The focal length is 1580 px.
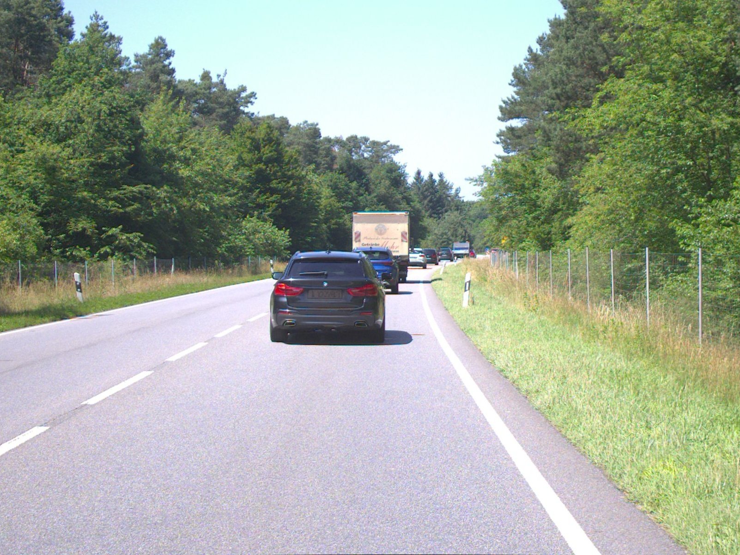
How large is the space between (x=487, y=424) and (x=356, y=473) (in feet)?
10.4

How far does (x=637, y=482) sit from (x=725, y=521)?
6.52 ft

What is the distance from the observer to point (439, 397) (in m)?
16.3

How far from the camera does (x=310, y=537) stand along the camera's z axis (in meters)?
8.42

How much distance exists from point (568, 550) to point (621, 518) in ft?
3.22

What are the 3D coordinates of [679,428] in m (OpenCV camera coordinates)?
(2.42, 1.17, 12.39)

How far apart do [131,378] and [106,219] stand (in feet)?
189

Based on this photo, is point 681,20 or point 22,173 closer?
point 681,20

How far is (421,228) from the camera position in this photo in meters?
70.8

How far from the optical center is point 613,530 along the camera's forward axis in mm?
8582

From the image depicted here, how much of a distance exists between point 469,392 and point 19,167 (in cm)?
6198

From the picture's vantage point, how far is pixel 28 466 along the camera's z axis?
10971 millimetres

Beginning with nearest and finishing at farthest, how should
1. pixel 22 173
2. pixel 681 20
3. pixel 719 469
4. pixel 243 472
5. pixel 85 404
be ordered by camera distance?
1. pixel 719 469
2. pixel 243 472
3. pixel 85 404
4. pixel 681 20
5. pixel 22 173

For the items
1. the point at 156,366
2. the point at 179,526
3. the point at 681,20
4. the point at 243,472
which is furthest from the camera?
the point at 681,20

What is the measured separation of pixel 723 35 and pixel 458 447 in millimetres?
31220

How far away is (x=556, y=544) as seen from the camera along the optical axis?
8.15m

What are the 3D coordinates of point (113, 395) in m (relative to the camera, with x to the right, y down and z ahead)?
(-2.62, 1.20, 16.22)

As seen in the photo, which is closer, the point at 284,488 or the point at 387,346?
the point at 284,488

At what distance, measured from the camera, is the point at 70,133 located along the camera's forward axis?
263 ft

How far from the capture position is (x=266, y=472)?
1072 centimetres

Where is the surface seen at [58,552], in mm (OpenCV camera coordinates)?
(-1568, 1375, 8008)

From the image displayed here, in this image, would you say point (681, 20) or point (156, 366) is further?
point (681, 20)

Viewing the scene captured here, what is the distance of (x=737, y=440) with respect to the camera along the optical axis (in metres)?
11.8
